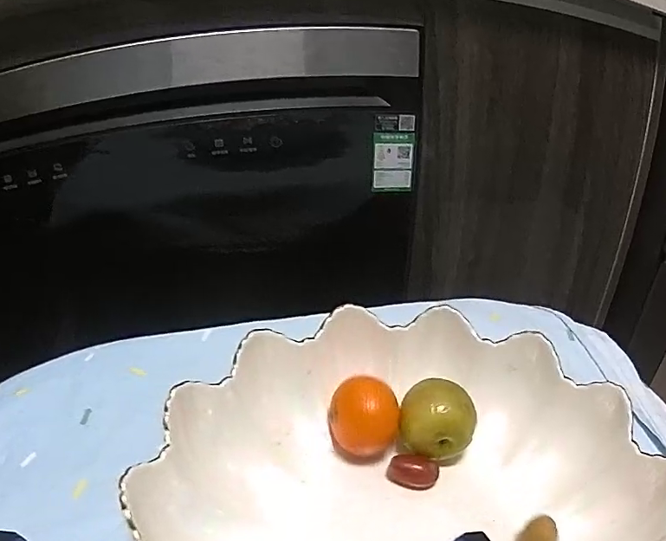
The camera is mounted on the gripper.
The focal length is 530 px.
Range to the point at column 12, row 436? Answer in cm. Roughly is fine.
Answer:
Approximately 31 centimeters
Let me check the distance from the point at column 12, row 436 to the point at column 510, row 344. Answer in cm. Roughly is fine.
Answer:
Approximately 34 centimeters
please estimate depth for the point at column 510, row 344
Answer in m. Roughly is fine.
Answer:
Approximately 0.32 meters
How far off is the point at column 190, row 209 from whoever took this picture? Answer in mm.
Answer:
Approximately 532 millimeters
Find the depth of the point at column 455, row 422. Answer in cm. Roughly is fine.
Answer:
Approximately 29 centimeters
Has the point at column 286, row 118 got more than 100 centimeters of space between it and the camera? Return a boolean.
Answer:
False
